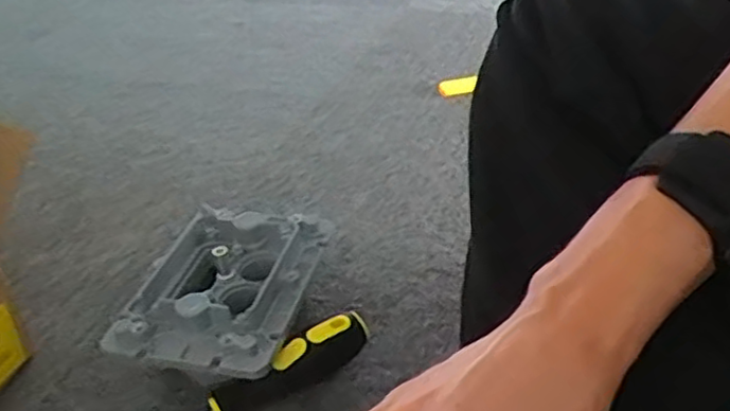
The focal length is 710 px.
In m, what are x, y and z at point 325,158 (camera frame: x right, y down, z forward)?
(-0.039, -0.047, 0.713)

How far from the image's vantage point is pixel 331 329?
0.459m

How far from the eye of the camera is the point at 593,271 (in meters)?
0.284

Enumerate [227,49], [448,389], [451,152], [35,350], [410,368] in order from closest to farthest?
1. [448,389]
2. [410,368]
3. [35,350]
4. [451,152]
5. [227,49]

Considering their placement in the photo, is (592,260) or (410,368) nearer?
(592,260)

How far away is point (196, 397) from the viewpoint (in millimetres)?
462

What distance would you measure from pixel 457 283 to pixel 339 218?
12.8 centimetres

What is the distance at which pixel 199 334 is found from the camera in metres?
0.450

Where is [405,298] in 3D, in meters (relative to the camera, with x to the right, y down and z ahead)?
(0.030, 0.068, 0.526)

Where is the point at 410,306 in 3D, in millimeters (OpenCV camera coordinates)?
(33, 74, 520)

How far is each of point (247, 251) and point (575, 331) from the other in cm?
29.9

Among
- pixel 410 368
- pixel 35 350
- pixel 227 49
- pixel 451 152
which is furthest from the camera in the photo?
pixel 227 49

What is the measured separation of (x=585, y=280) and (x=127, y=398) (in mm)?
322

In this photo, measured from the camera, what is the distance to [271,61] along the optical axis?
3.035 feet

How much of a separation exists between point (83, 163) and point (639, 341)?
633mm

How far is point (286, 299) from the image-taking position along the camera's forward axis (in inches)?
18.44

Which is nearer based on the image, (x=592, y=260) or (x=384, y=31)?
(x=592, y=260)

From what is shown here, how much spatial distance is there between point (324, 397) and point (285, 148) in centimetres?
33.5

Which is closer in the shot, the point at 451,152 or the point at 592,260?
the point at 592,260

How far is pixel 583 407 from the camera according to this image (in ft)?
0.858

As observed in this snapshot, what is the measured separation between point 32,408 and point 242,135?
14.71 inches

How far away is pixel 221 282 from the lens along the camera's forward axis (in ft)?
1.611

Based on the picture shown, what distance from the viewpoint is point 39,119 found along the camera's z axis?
838mm
